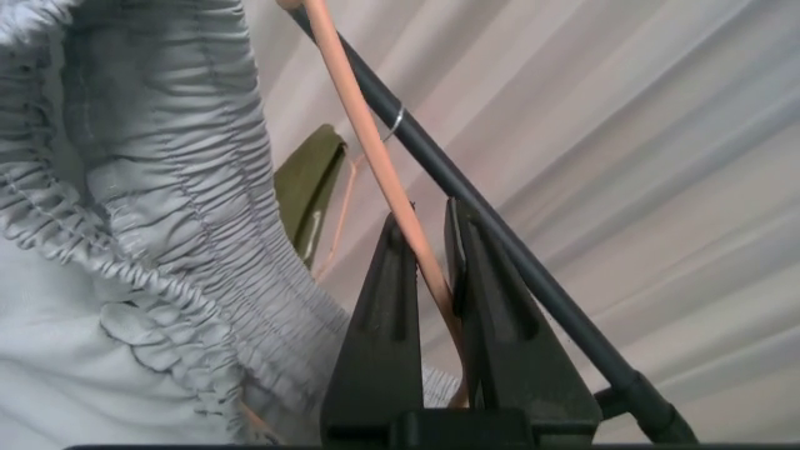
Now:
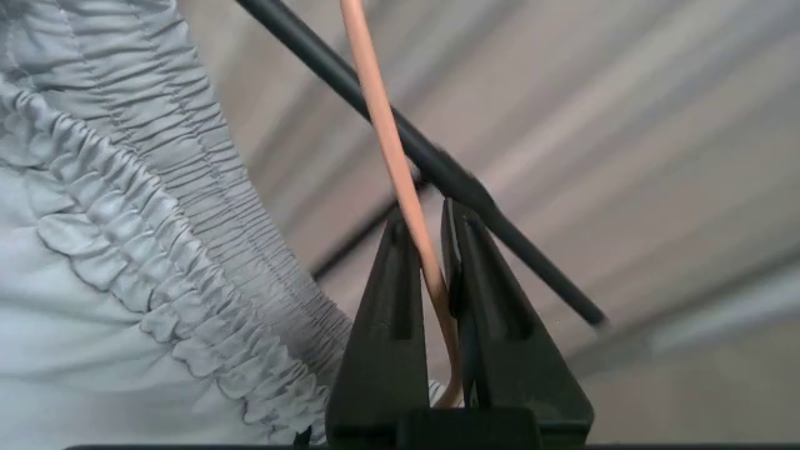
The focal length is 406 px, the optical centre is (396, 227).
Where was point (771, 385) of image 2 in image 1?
out of view
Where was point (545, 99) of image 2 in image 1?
[721, 281]
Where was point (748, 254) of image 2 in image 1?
out of view
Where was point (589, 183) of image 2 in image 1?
[781, 384]
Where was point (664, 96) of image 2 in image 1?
out of view
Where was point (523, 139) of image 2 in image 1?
[690, 318]
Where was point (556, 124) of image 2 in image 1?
[735, 309]
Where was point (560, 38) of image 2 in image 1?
[742, 222]
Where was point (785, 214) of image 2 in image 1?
out of view
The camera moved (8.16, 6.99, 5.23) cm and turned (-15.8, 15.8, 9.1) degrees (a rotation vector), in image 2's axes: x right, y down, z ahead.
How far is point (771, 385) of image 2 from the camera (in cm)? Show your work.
Same point in image 1: out of view, so can't triangulate
Estimated depth ≈ 89.2 cm
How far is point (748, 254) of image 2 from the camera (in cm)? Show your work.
Same point in image 1: out of view, so can't triangulate
Estimated depth ≈ 114.1 cm
